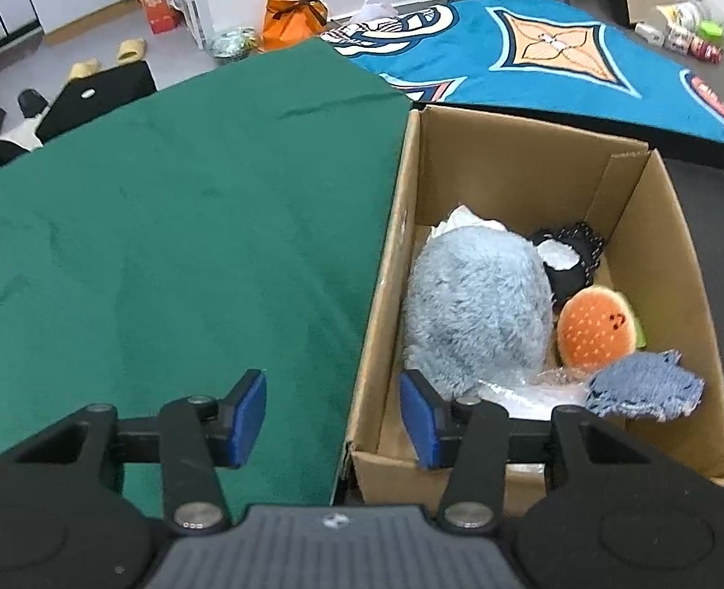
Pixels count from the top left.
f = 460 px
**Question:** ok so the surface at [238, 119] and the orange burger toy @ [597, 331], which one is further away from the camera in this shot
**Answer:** surface at [238, 119]

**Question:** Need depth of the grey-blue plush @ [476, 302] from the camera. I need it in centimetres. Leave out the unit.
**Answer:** 19.8

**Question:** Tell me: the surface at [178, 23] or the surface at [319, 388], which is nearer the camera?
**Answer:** surface at [319, 388]

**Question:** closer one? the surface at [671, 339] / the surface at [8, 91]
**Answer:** surface at [671, 339]

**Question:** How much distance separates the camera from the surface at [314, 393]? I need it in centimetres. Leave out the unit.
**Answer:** 27.4

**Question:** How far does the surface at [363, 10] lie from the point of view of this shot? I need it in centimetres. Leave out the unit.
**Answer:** 128.5

